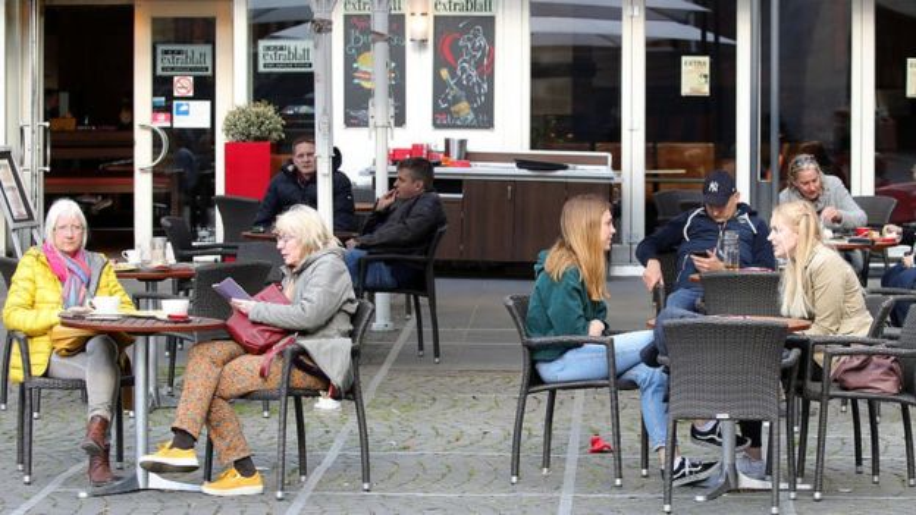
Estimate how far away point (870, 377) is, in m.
10.048
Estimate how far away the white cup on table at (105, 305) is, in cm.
1021.3
